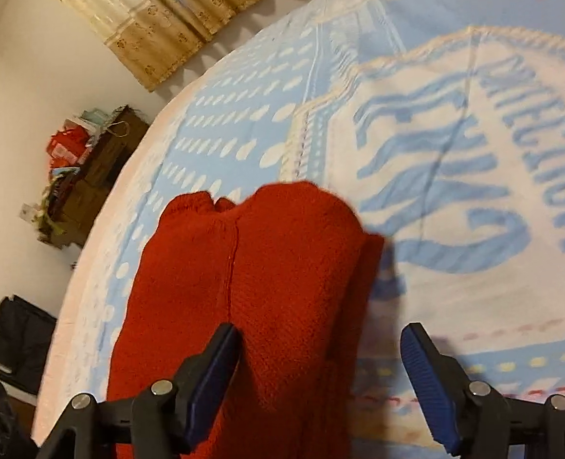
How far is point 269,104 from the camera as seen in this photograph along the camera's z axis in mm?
372

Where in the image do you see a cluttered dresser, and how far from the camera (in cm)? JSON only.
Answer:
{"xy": [92, 168], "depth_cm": 182.0}

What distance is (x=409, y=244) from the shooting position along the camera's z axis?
0.478ft

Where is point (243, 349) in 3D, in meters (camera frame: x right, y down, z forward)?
(-0.017, 0.049, 0.117)

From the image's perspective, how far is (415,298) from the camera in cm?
12.9

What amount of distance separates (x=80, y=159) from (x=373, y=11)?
7.456ft

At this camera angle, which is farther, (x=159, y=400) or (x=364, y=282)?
(x=364, y=282)

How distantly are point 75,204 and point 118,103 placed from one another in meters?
1.071

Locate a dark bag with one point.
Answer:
[19,343]

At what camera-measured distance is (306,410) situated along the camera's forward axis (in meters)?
0.105

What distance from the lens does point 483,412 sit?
53 mm

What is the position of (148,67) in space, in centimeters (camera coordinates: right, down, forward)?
(-104.4, -122.7, 186.5)

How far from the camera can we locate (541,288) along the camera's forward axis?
8.8 cm

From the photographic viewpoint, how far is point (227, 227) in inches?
6.94

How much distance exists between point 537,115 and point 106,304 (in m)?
0.563

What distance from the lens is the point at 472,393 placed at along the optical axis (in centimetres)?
6.0

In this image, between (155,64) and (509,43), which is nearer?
(509,43)

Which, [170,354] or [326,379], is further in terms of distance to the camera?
[170,354]
